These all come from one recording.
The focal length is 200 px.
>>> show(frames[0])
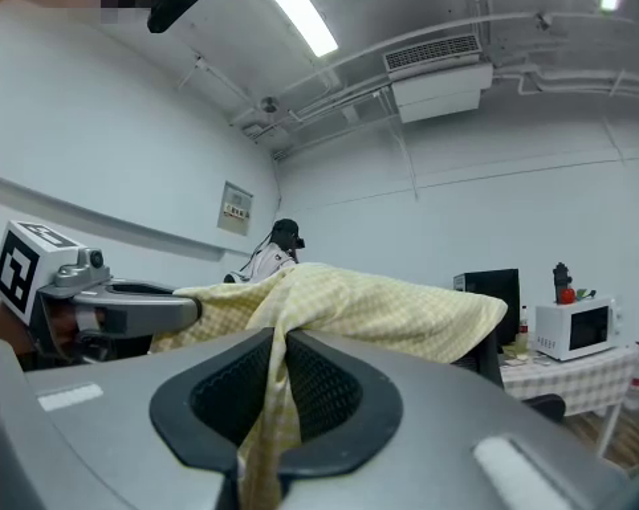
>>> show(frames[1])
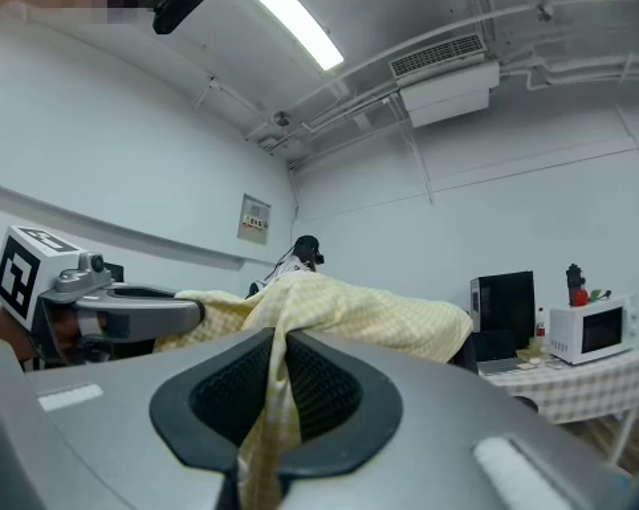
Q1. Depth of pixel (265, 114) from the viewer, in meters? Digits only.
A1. 1.98

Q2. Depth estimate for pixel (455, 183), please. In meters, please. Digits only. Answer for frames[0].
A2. 1.83

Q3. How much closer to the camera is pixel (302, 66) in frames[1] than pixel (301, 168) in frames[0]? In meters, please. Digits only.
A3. 1.16

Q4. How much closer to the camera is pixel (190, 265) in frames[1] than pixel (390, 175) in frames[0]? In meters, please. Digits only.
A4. 0.39

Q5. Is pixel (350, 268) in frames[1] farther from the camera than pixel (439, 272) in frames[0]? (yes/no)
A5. yes

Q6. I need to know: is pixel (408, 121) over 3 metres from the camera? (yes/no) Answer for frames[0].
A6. no

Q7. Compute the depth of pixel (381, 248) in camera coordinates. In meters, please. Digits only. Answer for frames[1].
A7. 2.23

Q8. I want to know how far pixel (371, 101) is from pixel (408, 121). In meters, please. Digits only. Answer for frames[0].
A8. 0.69

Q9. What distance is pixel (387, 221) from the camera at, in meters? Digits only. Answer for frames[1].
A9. 2.22

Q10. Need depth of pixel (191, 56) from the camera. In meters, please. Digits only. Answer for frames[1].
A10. 1.16

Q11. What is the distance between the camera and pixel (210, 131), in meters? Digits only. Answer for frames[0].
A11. 1.83

